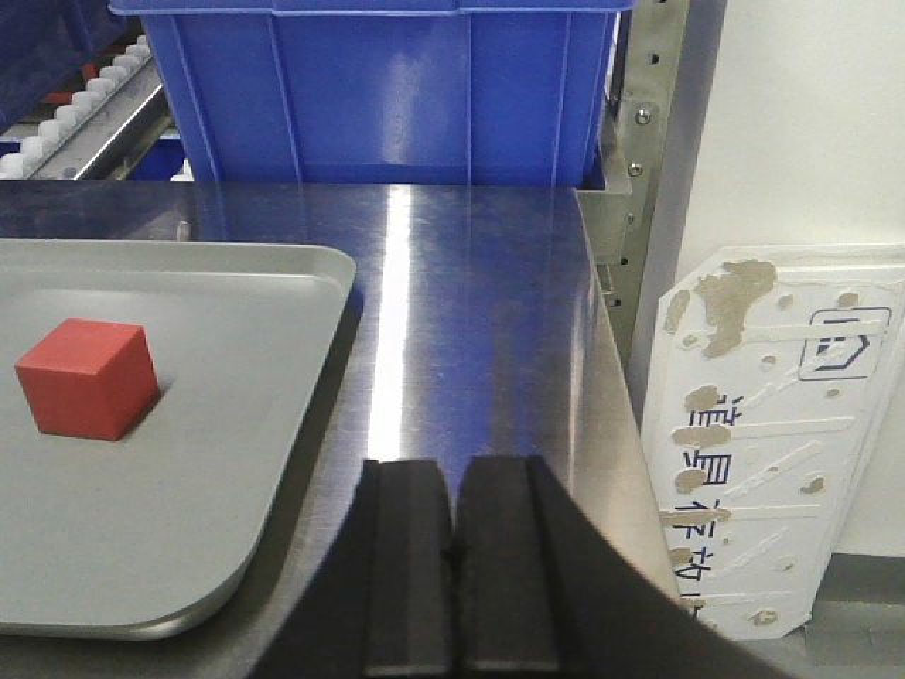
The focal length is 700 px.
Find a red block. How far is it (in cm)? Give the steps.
Pixel: (89, 381)
Endpoints: (80, 436), (93, 320)
Span in pixels = sqrt((93 - 80)^2 + (436 - 320)^2) = 117 px
Physical span: about 4.8 cm
Depth = focal length * physical span / span in pixels = 700 * 4.8 / 117 = 28.7 cm
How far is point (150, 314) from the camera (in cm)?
37.1
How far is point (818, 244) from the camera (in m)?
0.764
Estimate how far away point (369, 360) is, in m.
0.340
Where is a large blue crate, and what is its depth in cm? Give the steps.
Pixel: (290, 91)
Endpoints: (167, 92), (603, 92)
Span in pixels = 603 - 167 = 436 px
Physical span: about 31.0 cm
Depth = focal length * physical span / span in pixels = 700 * 31.0 / 436 = 49.8 cm
